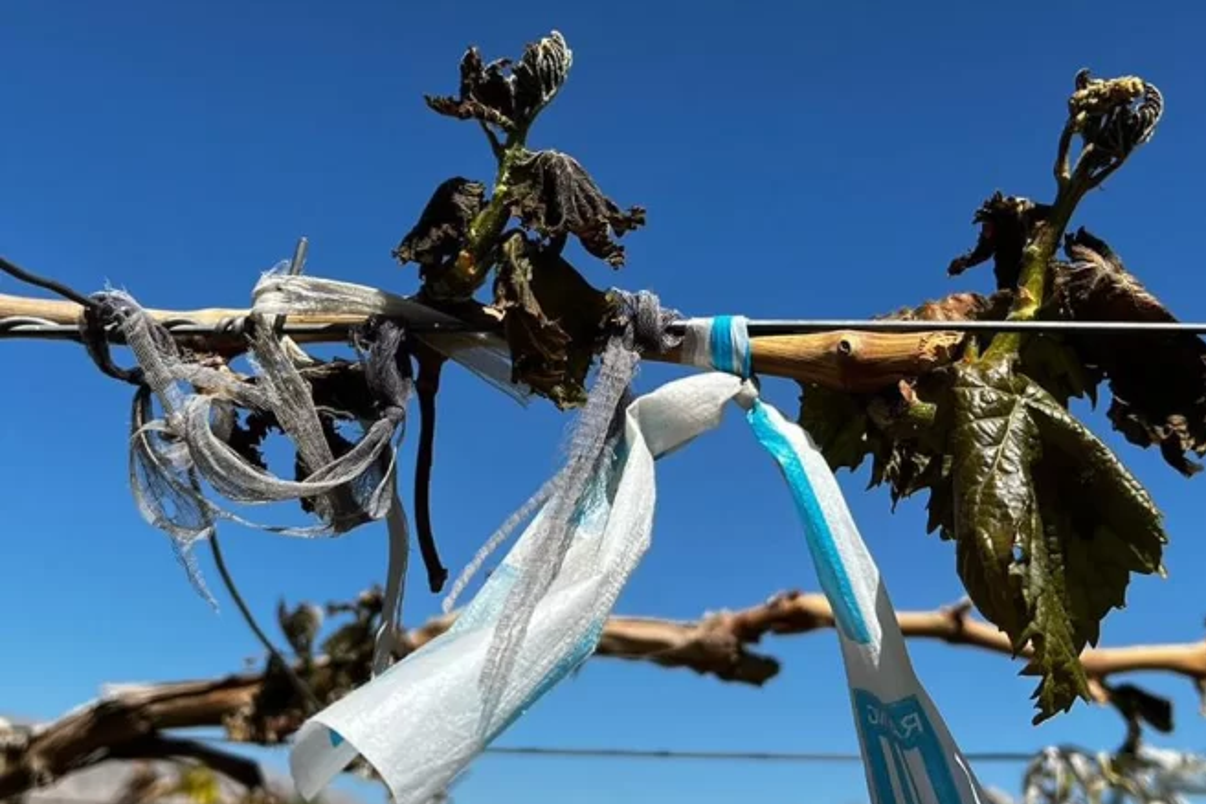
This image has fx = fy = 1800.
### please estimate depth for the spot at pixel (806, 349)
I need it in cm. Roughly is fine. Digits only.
45

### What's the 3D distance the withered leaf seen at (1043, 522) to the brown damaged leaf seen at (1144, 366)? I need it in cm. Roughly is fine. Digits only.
6

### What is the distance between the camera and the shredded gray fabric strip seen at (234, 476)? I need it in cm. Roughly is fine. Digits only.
43

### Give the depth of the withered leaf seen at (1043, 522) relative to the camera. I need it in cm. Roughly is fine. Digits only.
42

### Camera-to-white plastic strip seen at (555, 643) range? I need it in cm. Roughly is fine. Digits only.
40

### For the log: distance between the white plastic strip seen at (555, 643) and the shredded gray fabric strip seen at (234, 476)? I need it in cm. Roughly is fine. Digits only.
9

